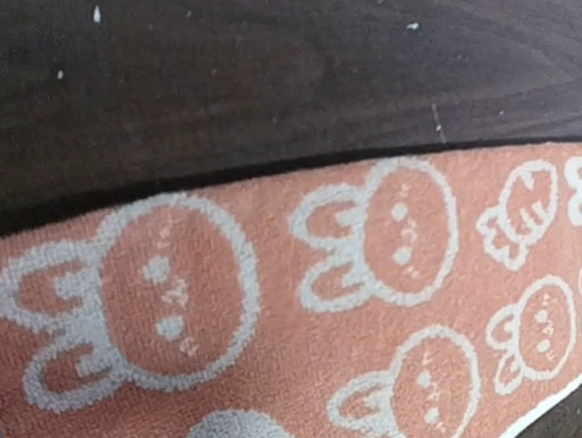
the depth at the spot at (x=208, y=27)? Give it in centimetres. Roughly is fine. ~13 cm
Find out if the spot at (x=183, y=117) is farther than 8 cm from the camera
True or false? True
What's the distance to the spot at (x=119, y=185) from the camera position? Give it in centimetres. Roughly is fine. ~12 cm
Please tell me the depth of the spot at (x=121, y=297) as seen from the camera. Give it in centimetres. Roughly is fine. ~10 cm
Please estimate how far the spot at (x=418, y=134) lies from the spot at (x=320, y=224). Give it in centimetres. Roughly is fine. ~6 cm
